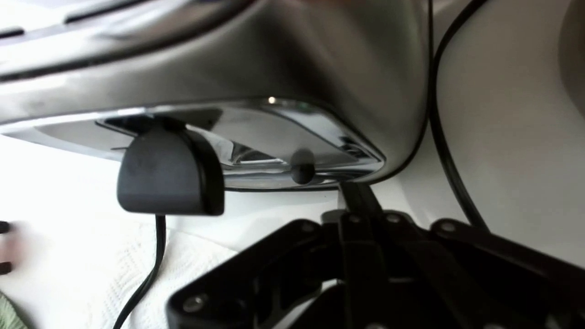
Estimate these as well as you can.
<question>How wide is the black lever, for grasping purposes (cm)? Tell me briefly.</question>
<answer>I'd put it at 3.5cm.</answer>
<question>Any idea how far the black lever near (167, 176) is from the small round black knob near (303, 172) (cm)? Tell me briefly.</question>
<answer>Best guess: 8.6cm.</answer>
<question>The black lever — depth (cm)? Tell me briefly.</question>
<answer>About 10.7cm from the camera.</answer>
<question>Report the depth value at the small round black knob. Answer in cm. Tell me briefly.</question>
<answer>17.9cm or so.</answer>
